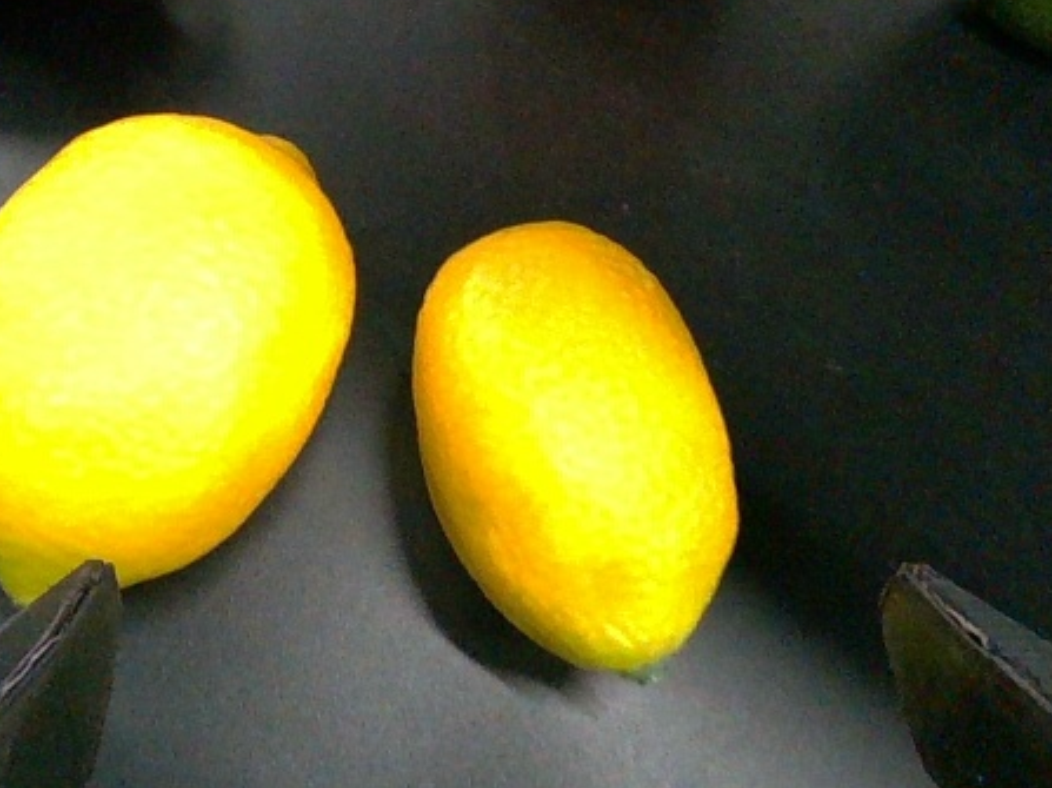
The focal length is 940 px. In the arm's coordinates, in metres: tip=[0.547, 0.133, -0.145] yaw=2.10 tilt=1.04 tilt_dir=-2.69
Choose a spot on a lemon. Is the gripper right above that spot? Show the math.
Lemon: at (142, 342)
Going straight down, the gripper lands at: (396, 722)
Offset right in the picture ≈ -0.046 m
Offset up in the picture ≈ 0.043 m
Picture right, in the arm's axes = (cos(yaw), sin(yaw)) = (cos(2.10), sin(2.10)) = (-0.505, 0.863)
Picture up, in the arm's axes = (-sin(yaw), cos(yaw)) = (-0.863, -0.505)
Move = offset right × picture right + offset up × picture up = -0.046 × (-0.505, 0.863) + 0.043 × (-0.863, -0.505) = (-0.014, -0.061) m
Goal = tip + move = (0.547, 0.133) + (-0.014, -0.061) = (0.533, 0.072) m
Length of the move = √((-0.014)² + (-0.061)²) = 0.063 m
Lined up (within 0.02 m)? 0.063 ≥ 0.02, so no
